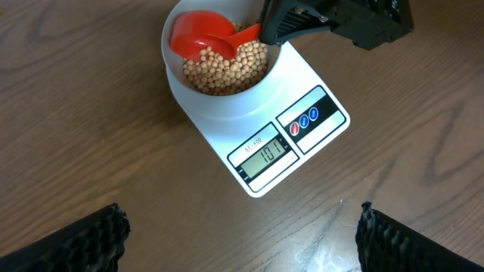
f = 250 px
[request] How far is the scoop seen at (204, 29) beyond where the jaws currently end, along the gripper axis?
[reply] Roughly 17 centimetres.
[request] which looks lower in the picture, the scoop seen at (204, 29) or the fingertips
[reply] The fingertips.
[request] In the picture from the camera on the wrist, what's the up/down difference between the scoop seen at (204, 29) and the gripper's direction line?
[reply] Up: 6 centimetres.
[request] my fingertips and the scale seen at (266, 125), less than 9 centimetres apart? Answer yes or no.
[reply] No.
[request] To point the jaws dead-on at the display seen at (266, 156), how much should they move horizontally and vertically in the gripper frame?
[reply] Right: 3 centimetres; down: 7 centimetres.
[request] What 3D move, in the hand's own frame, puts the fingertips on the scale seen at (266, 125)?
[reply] Right: 3 centimetres; down: 4 centimetres; forward: 19 centimetres.
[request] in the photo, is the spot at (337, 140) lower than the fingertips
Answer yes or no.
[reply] No.
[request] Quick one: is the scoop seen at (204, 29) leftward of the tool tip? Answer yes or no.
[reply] Yes.
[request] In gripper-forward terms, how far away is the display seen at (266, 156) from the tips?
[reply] Roughly 18 centimetres.
